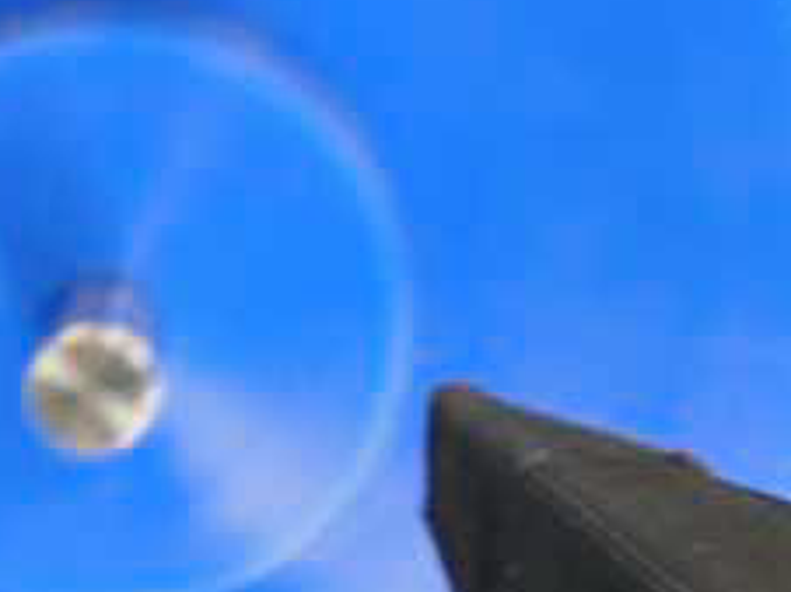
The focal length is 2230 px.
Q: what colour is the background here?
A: the background is bright blue.
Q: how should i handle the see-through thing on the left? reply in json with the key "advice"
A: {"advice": "grip it gently and avoid scratching the clear surface"}
Q: What's the camera's distance to the shaft at (92, 376)?
A: 199 mm
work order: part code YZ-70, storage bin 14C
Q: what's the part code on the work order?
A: the part code is YZ-70.
Q: Do you know how wide the shaft at (92, 376) is?
A: 12 mm
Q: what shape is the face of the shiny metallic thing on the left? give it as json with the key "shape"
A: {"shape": "round"}
